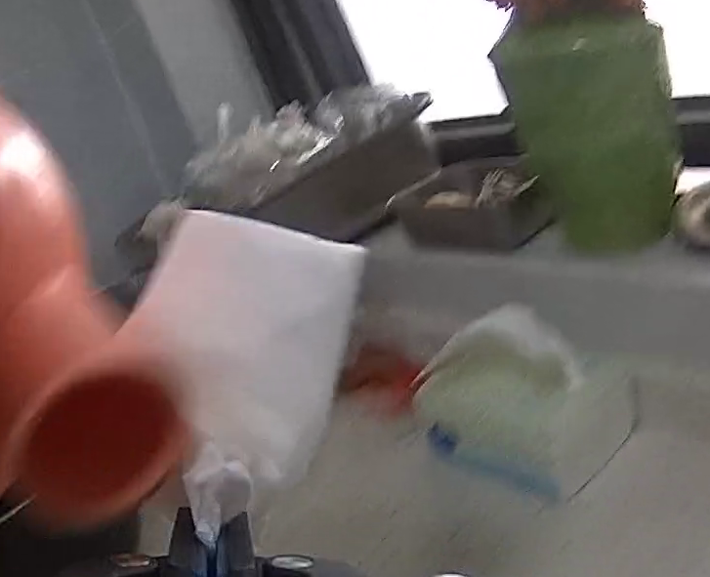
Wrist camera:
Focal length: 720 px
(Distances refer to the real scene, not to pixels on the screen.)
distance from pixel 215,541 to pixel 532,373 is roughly 37.2 cm
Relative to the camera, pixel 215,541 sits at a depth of 10.8 cm.
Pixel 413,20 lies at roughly 82.4 cm from the camera.
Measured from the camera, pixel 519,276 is 53.3 cm away.
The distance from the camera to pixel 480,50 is 77.9 cm.
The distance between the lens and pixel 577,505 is 42.5 cm.
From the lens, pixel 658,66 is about 43.0 cm away.
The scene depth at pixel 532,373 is 45.4 cm.
